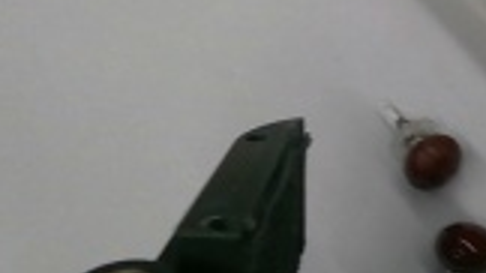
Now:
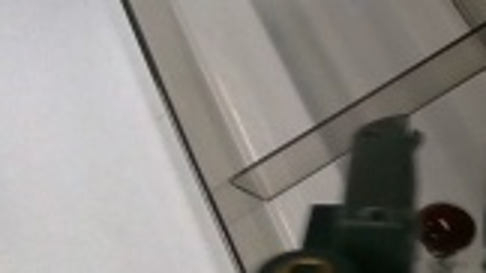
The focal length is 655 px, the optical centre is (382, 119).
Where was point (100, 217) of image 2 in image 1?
out of view
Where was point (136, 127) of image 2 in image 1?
out of view
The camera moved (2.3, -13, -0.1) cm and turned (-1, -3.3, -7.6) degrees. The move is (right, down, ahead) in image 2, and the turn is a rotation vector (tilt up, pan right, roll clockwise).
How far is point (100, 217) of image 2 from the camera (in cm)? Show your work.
Same point in image 1: out of view, so can't triangulate
Depth by eye ≈ 18.2 cm
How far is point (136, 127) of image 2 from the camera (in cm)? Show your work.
Same point in image 1: out of view, so can't triangulate
Depth by eye ≈ 18.9 cm
